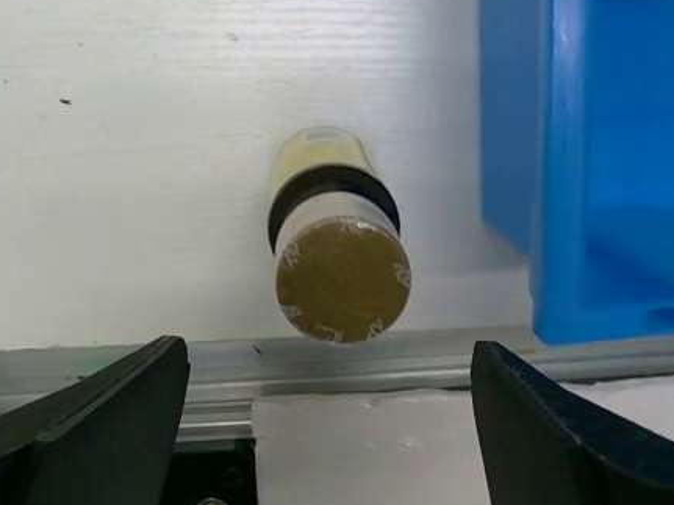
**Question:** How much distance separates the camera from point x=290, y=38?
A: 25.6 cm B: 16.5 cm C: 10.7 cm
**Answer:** A

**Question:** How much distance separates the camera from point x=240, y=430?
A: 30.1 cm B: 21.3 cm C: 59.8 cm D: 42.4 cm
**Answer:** A

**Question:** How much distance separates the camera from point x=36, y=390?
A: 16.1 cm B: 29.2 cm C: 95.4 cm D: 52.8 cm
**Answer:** B

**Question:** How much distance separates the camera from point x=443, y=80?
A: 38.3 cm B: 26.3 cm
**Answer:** B

